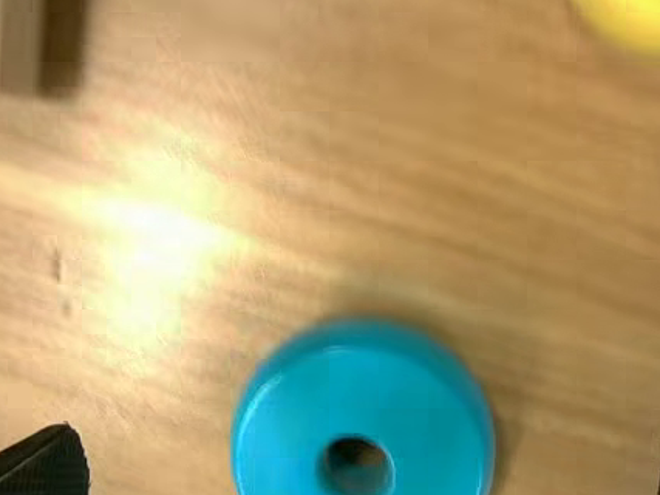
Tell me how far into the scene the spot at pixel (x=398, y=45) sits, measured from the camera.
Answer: About 14.0 cm.
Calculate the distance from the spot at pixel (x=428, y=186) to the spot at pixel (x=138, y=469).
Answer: About 11.0 cm.
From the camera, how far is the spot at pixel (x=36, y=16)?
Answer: About 14.7 cm.
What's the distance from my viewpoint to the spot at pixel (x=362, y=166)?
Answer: About 14.5 cm.
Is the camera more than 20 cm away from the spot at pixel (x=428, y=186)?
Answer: No.
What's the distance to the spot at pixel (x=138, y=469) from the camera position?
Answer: About 16.8 cm.
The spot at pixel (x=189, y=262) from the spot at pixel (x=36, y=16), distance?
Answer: About 7.0 cm.
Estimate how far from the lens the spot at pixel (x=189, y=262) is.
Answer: About 15.7 cm.
